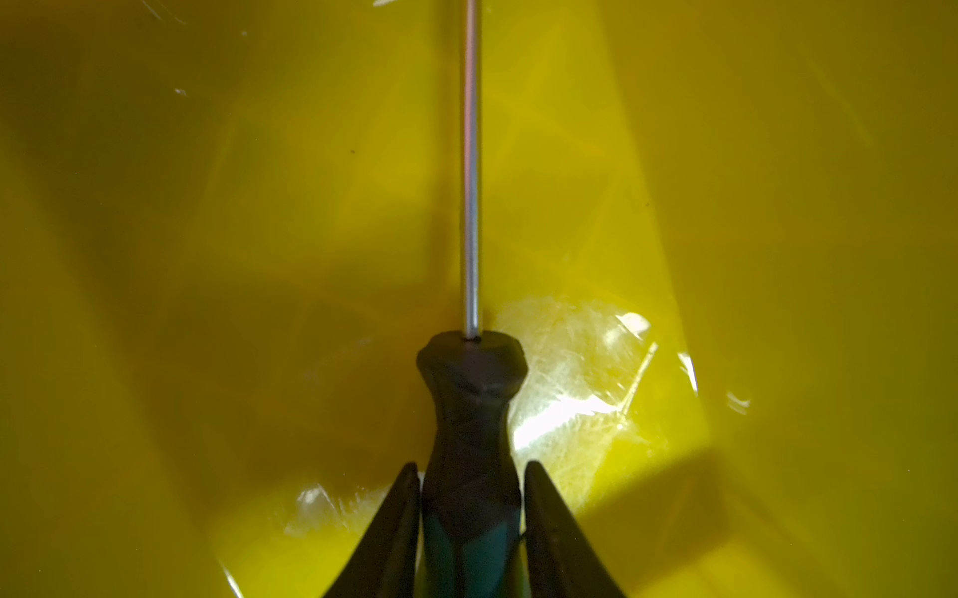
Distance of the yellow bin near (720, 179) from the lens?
Depth: 0.07 metres.
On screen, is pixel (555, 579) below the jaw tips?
Yes.
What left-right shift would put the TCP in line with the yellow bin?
0.06 metres right or so.
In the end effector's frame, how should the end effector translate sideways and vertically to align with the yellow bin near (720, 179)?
The gripper should go 0.06 metres right and 0.08 metres up.
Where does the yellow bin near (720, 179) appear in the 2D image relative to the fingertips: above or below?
The yellow bin near (720, 179) appears above the fingertips in the 2D image.
